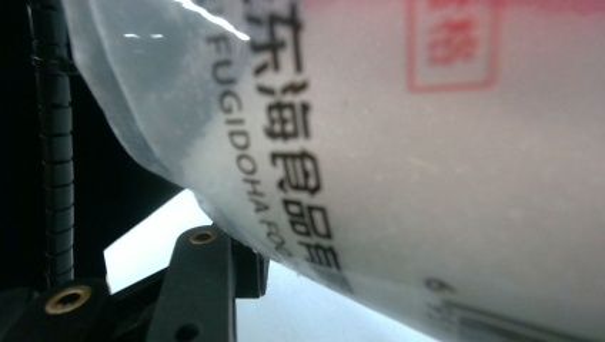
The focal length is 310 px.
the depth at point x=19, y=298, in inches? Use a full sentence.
The depth of point x=19, y=298 is 8.9 inches.
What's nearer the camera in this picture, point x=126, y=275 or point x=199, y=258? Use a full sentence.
Looking at point x=126, y=275 and point x=199, y=258, the camera sits closer to point x=199, y=258.
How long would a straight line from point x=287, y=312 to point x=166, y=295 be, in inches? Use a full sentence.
The actual distance between point x=287, y=312 and point x=166, y=295 is close to 6.8 inches.
